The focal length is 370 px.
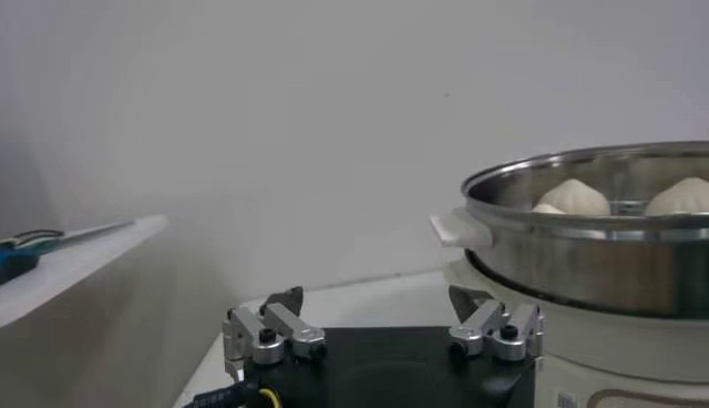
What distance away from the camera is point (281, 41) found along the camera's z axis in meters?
0.617

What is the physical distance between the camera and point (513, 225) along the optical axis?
29.3 centimetres

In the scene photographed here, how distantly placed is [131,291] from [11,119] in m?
0.373

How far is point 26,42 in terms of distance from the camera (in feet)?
2.024

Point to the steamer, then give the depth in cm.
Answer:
[587, 250], 25.2 cm

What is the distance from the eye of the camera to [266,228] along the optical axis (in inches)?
27.32

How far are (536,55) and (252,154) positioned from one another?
0.529m

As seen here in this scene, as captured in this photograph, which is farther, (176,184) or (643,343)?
(176,184)

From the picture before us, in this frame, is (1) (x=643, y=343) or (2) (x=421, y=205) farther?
(2) (x=421, y=205)

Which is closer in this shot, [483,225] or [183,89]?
[483,225]

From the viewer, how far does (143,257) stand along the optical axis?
2.320ft

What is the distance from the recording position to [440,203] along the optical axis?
0.683 meters

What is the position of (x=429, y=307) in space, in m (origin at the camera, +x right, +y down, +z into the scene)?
(0.114, 0.160, 0.584)

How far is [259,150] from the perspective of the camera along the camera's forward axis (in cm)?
65.9

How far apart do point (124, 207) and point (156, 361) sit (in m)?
0.334

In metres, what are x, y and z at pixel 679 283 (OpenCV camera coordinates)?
(0.204, 0.048, 0.229)

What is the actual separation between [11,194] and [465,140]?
0.851 metres

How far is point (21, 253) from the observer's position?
15.55 inches
